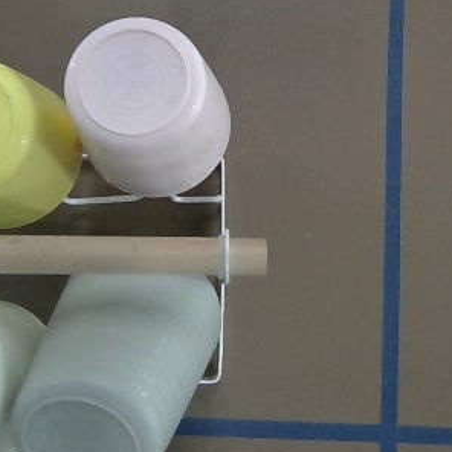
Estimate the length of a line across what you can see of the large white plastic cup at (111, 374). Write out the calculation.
True span ≈ 6.1 cm
Opposite edges: (42, 343), (185, 408)
Span in pixels = sqrt((185 - 42)^2 + (408 - 343)^2) = 157 px
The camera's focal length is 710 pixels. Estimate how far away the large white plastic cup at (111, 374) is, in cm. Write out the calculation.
Depth = focal length * true span / span in pixels = 710 * 6.1 / 157 = 27.6 cm
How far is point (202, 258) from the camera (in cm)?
25.0
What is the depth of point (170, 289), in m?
0.297
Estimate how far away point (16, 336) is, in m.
0.277
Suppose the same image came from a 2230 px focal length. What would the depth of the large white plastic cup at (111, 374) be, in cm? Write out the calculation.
Depth = focal length * true span / span in pixels = 2230 * 6.1 / 157 = 86.6 cm
